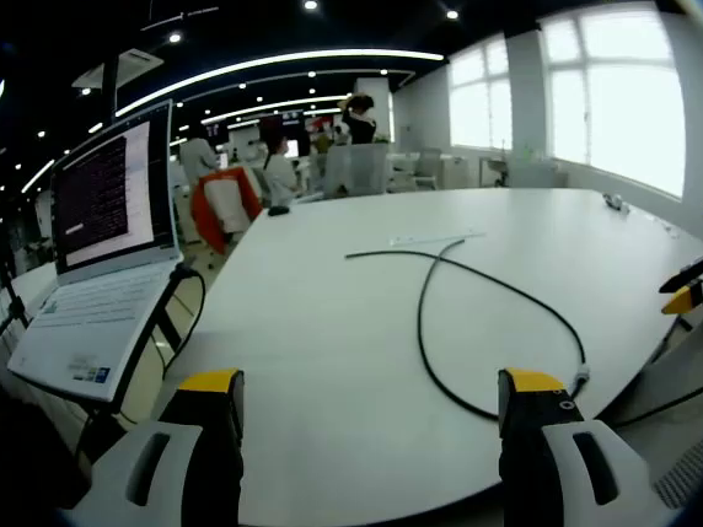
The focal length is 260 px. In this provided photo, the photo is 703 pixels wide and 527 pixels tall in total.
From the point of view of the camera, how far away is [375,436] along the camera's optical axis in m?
0.23

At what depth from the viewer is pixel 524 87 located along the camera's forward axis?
6.239 feet

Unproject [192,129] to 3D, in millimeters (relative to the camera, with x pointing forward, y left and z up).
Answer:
(2507, 2038, 1653)

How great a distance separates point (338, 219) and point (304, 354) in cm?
55.6

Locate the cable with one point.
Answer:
(492, 279)

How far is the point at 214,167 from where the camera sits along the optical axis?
2.49m

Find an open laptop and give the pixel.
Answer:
[97, 268]

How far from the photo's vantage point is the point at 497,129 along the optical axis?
2.65 meters

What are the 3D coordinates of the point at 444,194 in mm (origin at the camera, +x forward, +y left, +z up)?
(985, -376, 280)

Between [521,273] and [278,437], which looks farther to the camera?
[521,273]

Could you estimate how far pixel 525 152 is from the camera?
2170 millimetres

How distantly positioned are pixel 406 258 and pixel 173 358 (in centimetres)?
50.4

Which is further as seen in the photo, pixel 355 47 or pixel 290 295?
pixel 355 47

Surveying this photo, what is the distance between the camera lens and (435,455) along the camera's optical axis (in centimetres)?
19.8

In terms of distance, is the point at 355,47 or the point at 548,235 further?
the point at 355,47

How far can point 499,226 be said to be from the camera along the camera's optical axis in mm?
657

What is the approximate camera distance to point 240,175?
2.10 m

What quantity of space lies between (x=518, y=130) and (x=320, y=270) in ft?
9.78

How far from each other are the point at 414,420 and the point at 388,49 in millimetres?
4739
